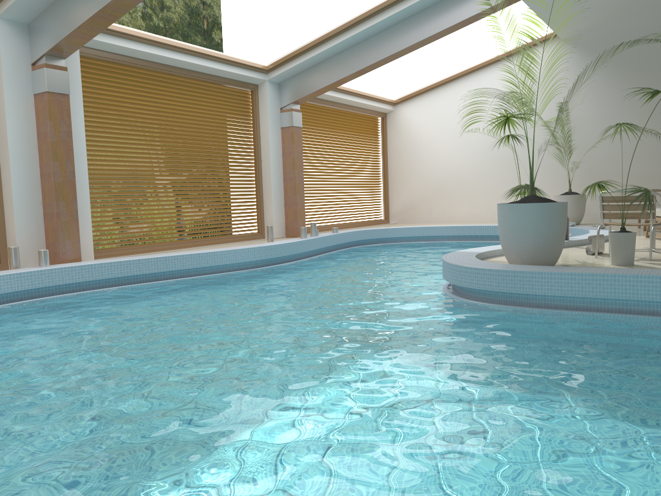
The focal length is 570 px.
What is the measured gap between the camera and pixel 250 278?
7615 mm

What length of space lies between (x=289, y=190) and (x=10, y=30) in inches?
221

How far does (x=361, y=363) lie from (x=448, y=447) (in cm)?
123

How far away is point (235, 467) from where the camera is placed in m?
2.20

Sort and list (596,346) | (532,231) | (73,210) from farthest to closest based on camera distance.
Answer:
(73,210) > (532,231) > (596,346)

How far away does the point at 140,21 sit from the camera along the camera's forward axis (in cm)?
1922

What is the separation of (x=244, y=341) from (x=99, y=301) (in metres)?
2.75

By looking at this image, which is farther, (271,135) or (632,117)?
(632,117)

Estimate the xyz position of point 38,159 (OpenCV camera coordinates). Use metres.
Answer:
(-3.71, -1.12, 7.28)

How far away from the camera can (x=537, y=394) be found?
2.87 metres

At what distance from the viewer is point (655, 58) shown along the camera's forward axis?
1203 cm

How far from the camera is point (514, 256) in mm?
5547

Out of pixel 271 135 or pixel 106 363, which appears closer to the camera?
pixel 106 363

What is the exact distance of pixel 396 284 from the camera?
21.7 ft

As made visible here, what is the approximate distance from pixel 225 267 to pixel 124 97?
10.3ft

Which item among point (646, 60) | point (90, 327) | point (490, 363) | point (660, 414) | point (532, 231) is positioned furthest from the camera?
point (646, 60)

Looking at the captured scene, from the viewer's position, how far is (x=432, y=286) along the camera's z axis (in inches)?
251

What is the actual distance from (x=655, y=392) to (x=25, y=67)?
7.50m

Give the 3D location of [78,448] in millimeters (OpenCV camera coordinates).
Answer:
(-1069, 850, 2427)

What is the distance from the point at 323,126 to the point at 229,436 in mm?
11562

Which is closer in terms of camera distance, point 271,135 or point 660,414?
point 660,414

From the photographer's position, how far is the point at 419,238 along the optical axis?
12.5m

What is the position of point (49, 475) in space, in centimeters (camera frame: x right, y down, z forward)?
(-108, 87, 220)
